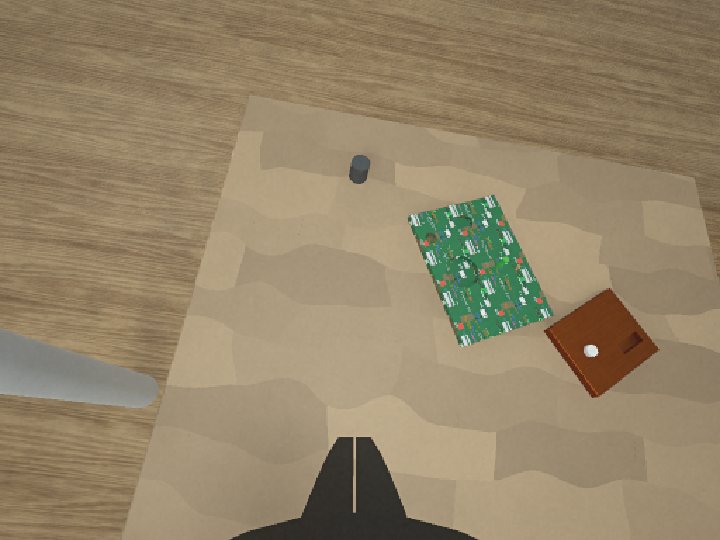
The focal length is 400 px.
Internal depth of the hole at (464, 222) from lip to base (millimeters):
7
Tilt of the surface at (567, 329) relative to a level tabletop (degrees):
1
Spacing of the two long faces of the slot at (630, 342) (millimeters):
14
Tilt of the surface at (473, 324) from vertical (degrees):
90
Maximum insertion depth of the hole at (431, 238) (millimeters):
8
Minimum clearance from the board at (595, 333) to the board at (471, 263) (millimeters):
9
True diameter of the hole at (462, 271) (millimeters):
43
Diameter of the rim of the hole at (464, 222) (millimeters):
23
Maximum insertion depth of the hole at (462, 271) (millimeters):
9
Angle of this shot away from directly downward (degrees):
22
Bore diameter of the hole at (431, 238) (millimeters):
15
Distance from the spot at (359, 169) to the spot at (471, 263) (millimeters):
191
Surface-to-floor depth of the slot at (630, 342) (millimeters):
9
